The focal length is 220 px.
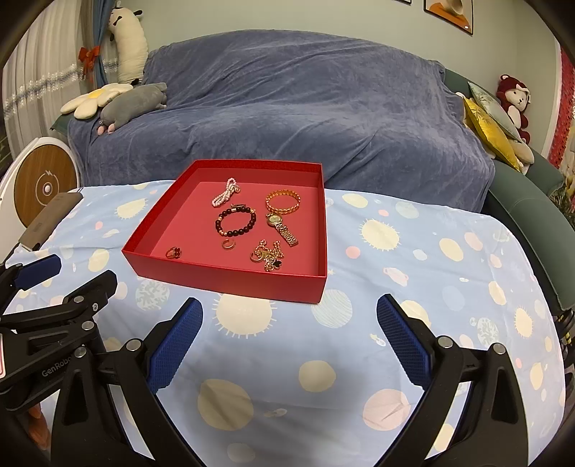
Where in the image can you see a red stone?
[173,252]

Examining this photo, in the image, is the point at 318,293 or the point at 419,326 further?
the point at 318,293

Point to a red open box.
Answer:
(230,282)

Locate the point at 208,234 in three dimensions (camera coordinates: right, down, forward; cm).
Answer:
(-11.3, 0.2, 30.5)

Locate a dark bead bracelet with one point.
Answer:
[235, 223]

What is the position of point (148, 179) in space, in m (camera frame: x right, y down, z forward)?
(-0.621, -0.243, 0.830)

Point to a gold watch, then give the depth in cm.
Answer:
(282, 229), 30.7 cm

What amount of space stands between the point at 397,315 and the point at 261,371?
0.148 metres

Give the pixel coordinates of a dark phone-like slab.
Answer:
(47,219)

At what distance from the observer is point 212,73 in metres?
0.975

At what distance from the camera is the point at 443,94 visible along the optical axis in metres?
0.925

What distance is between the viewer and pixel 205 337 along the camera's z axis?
0.196 metres

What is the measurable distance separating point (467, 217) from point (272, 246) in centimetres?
42.3

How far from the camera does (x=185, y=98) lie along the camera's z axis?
3.326ft

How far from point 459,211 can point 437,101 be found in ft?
3.405

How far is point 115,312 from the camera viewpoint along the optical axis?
0.197 metres

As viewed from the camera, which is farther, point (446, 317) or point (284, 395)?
point (446, 317)

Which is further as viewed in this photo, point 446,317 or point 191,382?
point 446,317

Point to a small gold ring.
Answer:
(229, 243)

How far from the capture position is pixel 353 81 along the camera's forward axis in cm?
93.4

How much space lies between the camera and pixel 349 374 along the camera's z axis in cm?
17.5

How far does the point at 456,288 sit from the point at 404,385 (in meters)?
0.167

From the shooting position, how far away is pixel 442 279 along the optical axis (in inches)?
10.05
